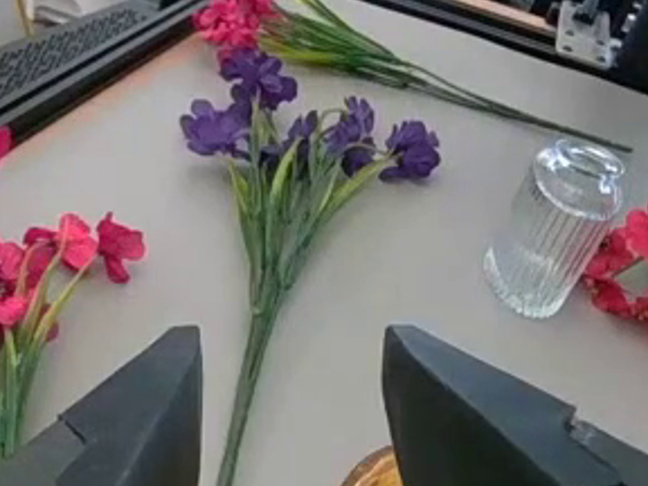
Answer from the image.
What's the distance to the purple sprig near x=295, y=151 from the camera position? 16.6 inches
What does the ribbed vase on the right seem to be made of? Clear glass
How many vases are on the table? One
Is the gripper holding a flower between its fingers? No
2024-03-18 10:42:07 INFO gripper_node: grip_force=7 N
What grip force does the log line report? The log line reports a grip force of 7 N.
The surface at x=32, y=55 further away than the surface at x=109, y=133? Yes
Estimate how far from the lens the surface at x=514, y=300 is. 15.7 inches
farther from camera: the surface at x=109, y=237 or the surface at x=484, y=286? The surface at x=484, y=286
